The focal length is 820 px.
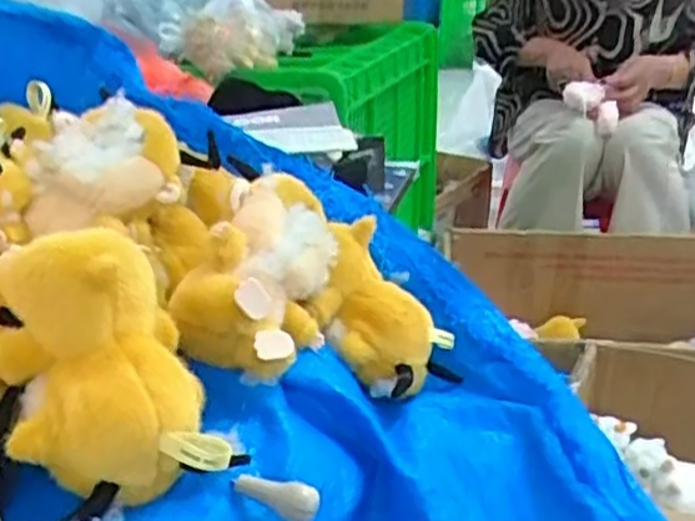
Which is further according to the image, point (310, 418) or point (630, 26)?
point (630, 26)

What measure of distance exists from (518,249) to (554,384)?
966 mm

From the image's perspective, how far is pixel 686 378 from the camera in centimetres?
107.3

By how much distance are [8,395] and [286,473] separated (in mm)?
165

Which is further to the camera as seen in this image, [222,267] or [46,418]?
[222,267]

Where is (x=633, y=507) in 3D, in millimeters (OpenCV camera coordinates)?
(191, 165, 545)

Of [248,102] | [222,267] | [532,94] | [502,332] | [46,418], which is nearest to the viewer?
[46,418]

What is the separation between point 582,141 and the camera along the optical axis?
5.063 ft

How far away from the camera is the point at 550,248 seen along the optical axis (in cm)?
152.6

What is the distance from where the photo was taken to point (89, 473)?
15.86 inches

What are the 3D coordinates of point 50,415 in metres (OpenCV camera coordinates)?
(-0.146, 0.077, 0.399)

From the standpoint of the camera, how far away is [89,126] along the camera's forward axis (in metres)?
0.565

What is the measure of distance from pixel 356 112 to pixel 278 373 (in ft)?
2.204

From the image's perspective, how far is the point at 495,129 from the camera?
6.351ft

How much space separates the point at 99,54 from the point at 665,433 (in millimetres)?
860

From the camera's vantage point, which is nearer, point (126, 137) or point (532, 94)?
point (126, 137)

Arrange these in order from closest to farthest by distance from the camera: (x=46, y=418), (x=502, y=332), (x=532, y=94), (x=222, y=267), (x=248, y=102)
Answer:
(x=46, y=418) < (x=222, y=267) < (x=502, y=332) < (x=248, y=102) < (x=532, y=94)

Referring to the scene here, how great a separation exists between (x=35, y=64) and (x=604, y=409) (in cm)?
83.0

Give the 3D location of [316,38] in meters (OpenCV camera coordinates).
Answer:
(-0.047, -0.336, 1.241)

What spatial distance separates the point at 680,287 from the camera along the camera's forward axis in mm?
1568

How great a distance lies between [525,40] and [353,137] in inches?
32.56

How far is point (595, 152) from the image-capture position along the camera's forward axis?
1577 mm

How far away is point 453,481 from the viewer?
548 millimetres
